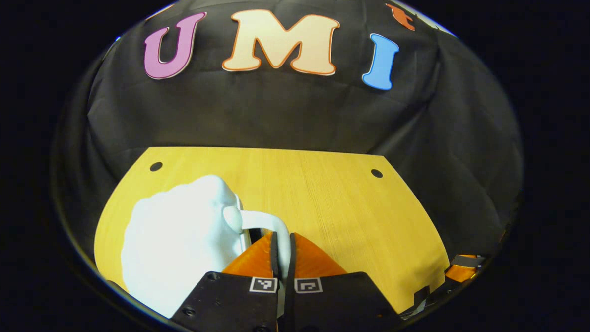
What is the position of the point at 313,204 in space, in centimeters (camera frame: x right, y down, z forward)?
(4.9, 11.5, 40.4)

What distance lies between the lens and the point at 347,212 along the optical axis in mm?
394

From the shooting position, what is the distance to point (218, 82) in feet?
1.35

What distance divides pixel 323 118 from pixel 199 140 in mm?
501

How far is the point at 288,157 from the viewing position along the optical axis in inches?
22.56

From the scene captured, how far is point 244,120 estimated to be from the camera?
533 millimetres

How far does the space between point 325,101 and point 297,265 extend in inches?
22.03

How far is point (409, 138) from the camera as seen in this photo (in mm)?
590

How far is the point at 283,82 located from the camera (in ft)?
1.49

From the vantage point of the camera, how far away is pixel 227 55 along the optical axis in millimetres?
348

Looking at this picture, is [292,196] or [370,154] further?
[370,154]

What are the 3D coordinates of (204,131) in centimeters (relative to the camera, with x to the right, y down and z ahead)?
(-34.9, -15.5, 53.0)

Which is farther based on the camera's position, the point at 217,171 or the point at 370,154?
the point at 370,154

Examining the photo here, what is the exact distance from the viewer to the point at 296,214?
370mm

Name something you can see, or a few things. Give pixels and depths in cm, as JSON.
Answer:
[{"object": "suitcase", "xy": [178, 241], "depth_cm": 10.5}]

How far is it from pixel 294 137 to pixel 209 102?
1.166 ft

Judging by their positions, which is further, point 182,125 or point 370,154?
point 370,154

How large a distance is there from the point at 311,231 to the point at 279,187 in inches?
6.55
